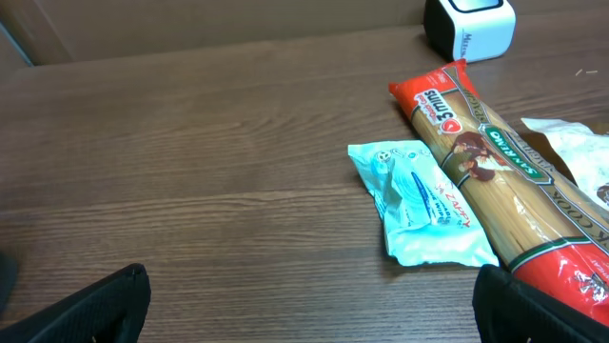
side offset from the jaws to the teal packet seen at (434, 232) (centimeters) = right 9.8
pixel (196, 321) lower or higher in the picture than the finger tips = lower
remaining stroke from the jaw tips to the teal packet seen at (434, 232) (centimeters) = 12.0
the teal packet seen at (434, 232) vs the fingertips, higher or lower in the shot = higher
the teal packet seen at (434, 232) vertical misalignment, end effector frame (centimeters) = down 7.1
